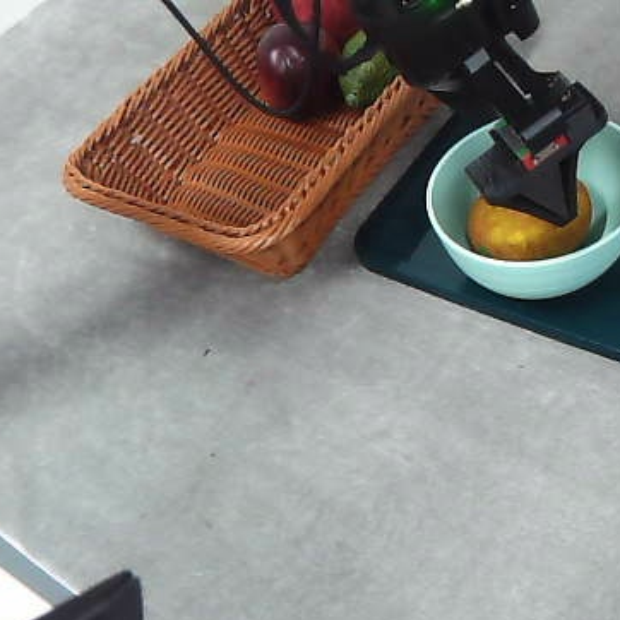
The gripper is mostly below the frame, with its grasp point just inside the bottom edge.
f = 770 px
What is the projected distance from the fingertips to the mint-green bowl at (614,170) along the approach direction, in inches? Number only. 13.8
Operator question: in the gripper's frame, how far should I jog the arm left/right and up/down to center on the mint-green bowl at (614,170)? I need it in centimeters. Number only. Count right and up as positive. +10.6, +4.0
